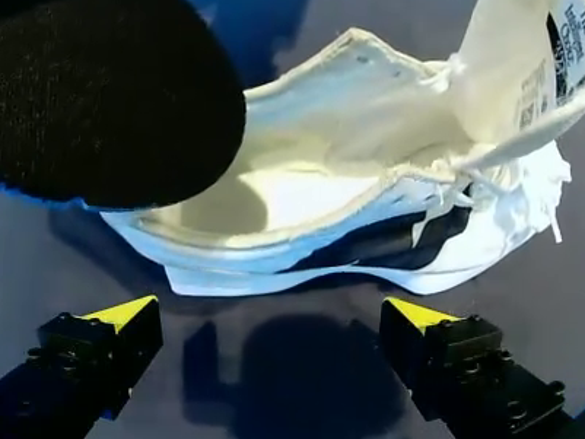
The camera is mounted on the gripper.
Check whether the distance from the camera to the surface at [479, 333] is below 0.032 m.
No
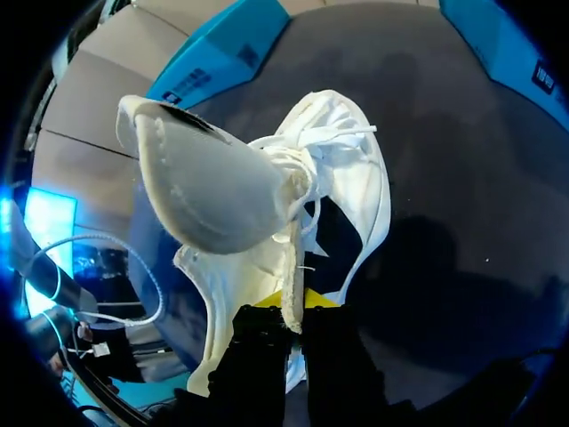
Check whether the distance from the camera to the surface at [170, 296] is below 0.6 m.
Yes
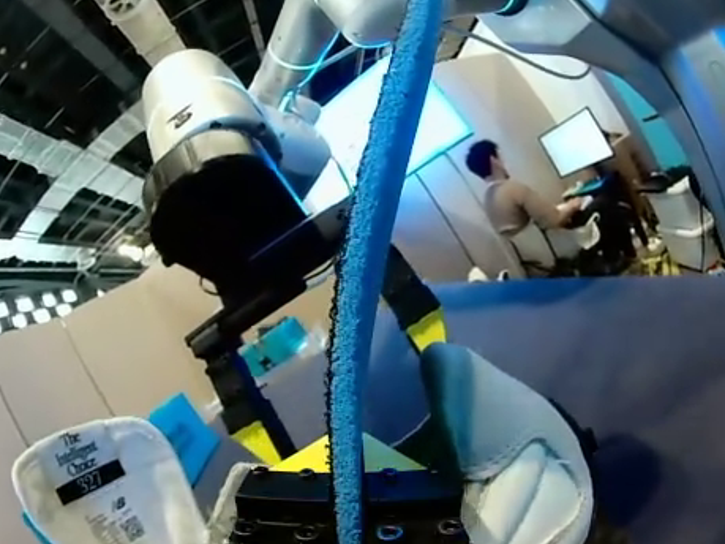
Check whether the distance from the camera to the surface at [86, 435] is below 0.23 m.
Yes
